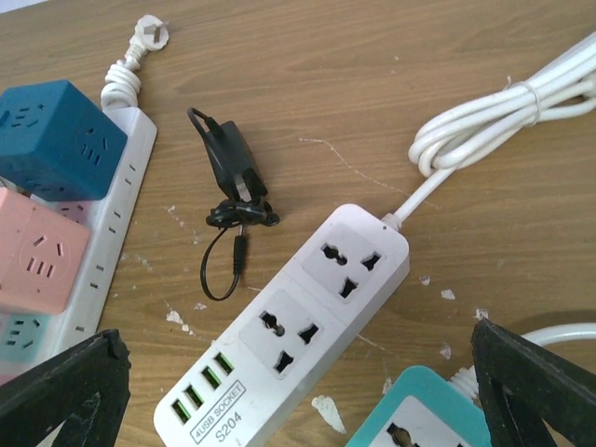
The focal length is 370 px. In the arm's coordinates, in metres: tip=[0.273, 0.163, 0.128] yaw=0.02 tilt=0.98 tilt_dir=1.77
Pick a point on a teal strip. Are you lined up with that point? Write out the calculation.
Teal strip: pixel (438, 419)
Where the gripper would land if it went straight down: (358, 386)
Offset right in the picture ≈ 0.037 m
Offset up in the picture ≈ -0.017 m
Picture right, in the arm's axes = (cos(yaw), sin(yaw)) = (cos(0.02), sin(0.02)) = (1.000, 0.020)
Picture up, in the arm's axes = (-sin(yaw), cos(yaw)) = (-0.020, 1.000)
Move = offset right · picture right + offset up · picture up = 0.037 · (1.000, 0.020) + (-0.017) · (-0.020, 1.000) = (0.037, -0.016) m
New position = tip + move = (0.273, 0.163) + (0.037, -0.016) = (0.310, 0.147) m
Length of the move = √(0.037² + (-0.016)²) = 0.040 m
Lined up (within 0.02 m)? 0.040 ≥ 0.02, so no
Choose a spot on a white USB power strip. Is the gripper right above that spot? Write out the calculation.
White USB power strip: pixel (289, 335)
Where the gripper would land if it went straight down: (358, 386)
Offset right in the picture ≈ -0.030 m
Offset up in the picture ≈ 0.023 m
Picture right, in the arm's axes = (cos(yaw), sin(yaw)) = (cos(0.02), sin(0.02)) = (1.000, 0.020)
Picture up, in the arm's axes = (-sin(yaw), cos(yaw)) = (-0.020, 1.000)
Move = offset right · picture right + offset up · picture up = -0.030 · (1.000, 0.020) + 0.023 · (-0.020, 1.000) = (-0.030, 0.022) m
New position = tip + move = (0.273, 0.163) + (-0.030, 0.022) = (0.243, 0.185) m
Length of the move = √((-0.030)² + 0.022²) = 0.037 m
Lined up (within 0.02 m)? 0.037 ≥ 0.02, so no
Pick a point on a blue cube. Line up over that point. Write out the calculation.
Blue cube: pixel (60, 135)
Where the gripper would land if it went straight down: (358, 386)
Offset right in the picture ≈ -0.163 m
Offset up in the picture ≈ 0.142 m
Picture right, in the arm's axes = (cos(yaw), sin(yaw)) = (cos(0.02), sin(0.02)) = (1.000, 0.020)
Picture up, in the arm's axes = (-sin(yaw), cos(yaw)) = (-0.020, 1.000)
Move = offset right · picture right + offset up · picture up = -0.163 · (1.000, 0.020) + 0.142 · (-0.020, 1.000) = (-0.166, 0.139) m
New position = tip + move = (0.273, 0.163) + (-0.166, 0.139) = (0.107, 0.302) m
Length of the move = √((-0.166)² + 0.139²) = 0.217 m
Already lined up (within 0.02 m)? 0.217 ≥ 0.02, so no
